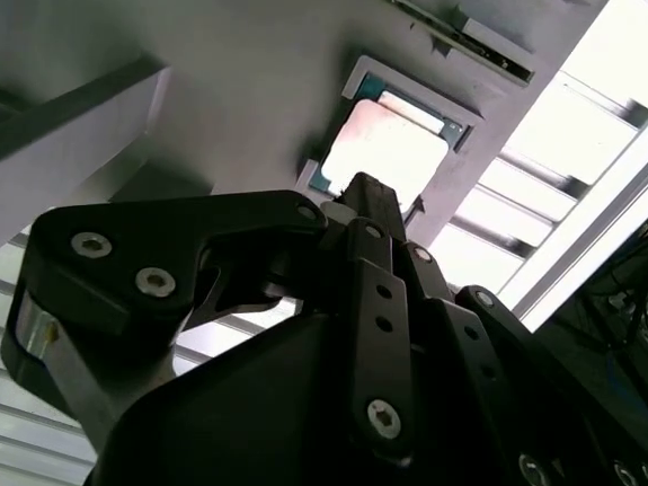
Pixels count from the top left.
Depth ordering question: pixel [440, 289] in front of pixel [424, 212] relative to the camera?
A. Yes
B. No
A.
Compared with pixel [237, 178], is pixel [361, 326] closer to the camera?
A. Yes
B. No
A.
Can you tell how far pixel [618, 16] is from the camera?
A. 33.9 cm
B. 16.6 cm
B.
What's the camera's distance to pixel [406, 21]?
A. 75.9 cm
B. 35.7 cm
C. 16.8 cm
C.
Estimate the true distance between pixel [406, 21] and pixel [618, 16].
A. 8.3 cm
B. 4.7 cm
A.
